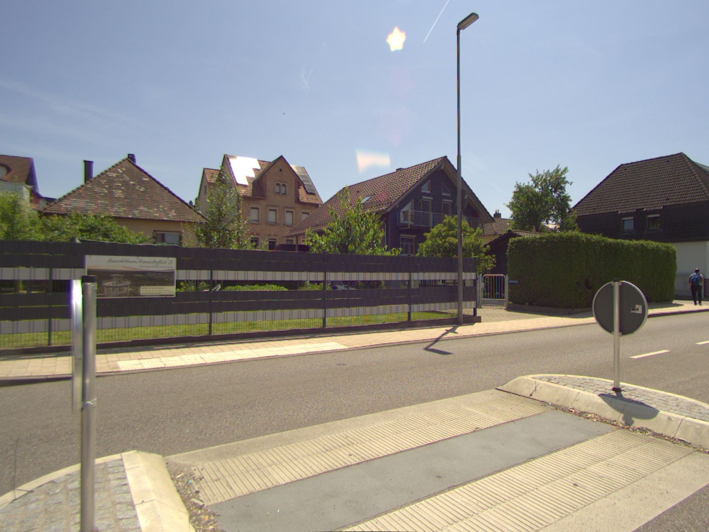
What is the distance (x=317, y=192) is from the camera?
51.7 meters

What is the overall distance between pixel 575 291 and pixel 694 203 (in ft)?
78.7

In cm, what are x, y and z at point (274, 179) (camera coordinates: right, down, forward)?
(-882, -909, 4839)

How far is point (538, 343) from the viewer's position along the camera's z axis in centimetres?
878

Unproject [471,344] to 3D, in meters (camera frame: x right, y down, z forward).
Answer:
(2.33, 1.49, 8.54)

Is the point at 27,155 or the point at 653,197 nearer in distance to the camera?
the point at 653,197

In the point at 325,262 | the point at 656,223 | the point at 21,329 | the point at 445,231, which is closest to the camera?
the point at 21,329

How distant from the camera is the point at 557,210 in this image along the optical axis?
27.7 meters

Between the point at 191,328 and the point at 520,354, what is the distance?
6316 mm

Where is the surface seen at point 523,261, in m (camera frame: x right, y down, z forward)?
(6.56, -0.18, 16.76)

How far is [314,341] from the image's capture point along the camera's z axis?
8.55 m

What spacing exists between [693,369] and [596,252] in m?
10.7

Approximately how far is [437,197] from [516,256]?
561 inches

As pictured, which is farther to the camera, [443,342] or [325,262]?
[325,262]

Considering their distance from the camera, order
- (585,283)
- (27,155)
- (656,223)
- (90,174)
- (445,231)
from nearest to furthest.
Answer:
(585,283)
(445,231)
(90,174)
(656,223)
(27,155)

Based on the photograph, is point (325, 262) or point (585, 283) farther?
point (585, 283)

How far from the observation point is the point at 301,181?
5007 cm

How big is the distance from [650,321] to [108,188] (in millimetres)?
29551

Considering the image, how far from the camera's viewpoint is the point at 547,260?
51.9 feet

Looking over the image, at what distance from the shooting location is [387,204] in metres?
27.1

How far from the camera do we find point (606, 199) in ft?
122

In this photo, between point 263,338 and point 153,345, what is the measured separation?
193 cm

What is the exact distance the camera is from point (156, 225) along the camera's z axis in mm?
28671
